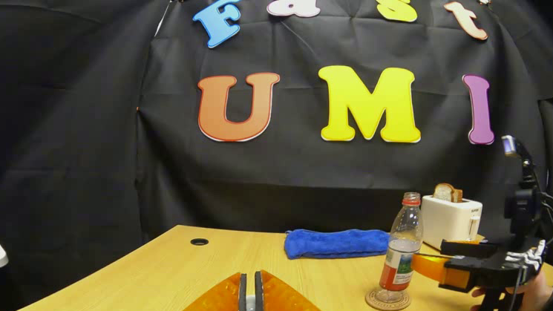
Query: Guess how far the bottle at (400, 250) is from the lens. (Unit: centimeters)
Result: 31 centimetres
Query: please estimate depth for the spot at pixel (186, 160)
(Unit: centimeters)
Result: 85 centimetres
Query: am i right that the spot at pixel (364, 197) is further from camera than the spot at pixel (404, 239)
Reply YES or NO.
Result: YES
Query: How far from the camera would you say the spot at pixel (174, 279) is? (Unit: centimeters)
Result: 37 centimetres
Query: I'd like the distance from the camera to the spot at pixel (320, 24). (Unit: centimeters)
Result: 86 centimetres
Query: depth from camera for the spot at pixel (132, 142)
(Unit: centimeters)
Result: 85 centimetres
